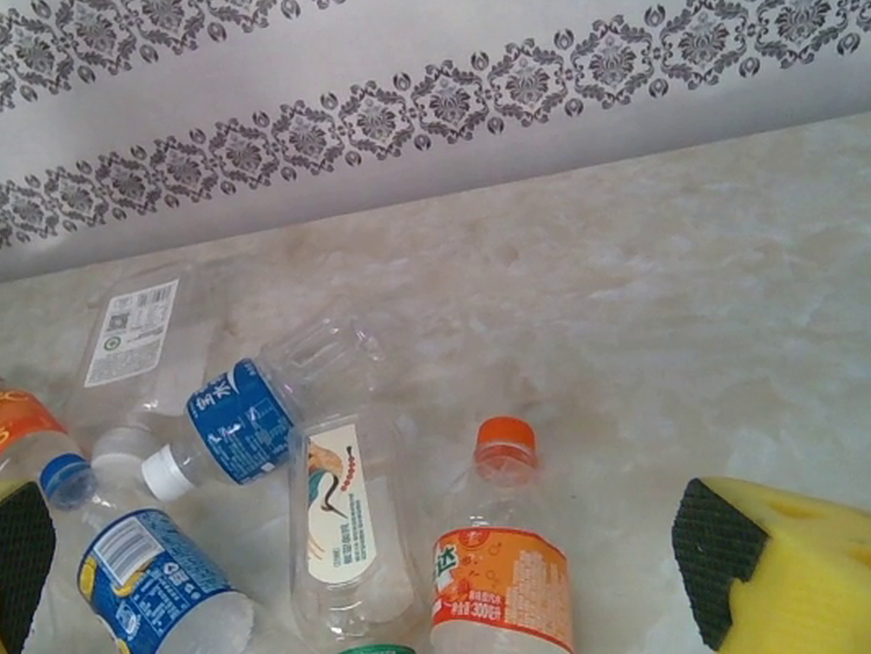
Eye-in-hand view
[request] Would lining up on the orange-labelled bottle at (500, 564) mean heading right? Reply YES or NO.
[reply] YES
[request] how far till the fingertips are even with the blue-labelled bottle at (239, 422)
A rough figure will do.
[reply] That'd be 22 cm.
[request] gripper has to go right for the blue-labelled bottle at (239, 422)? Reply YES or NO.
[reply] NO
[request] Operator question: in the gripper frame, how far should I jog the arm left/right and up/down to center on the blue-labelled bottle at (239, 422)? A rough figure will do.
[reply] Move 7 cm left and 16 cm down.
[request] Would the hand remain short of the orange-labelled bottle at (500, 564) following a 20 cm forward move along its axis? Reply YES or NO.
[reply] NO
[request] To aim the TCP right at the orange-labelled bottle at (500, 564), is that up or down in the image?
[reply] In the picture, down.
